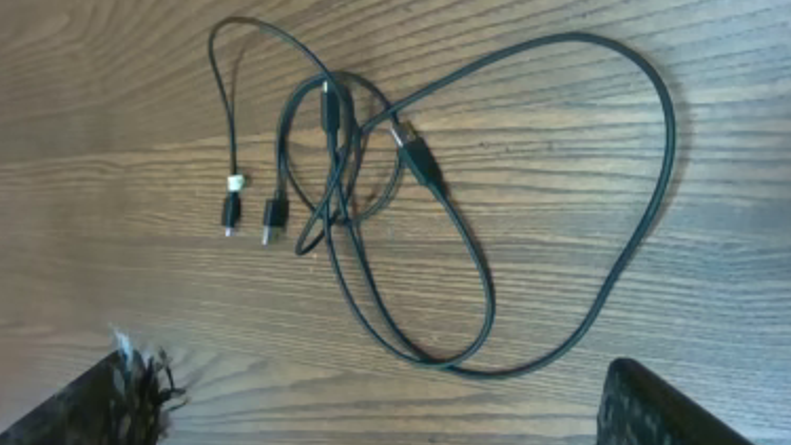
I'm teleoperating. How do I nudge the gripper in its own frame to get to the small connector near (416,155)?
Right: 1.4 centimetres, then down: 10.2 centimetres, then forward: 28.6 centimetres
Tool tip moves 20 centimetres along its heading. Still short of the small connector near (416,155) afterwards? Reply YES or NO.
YES
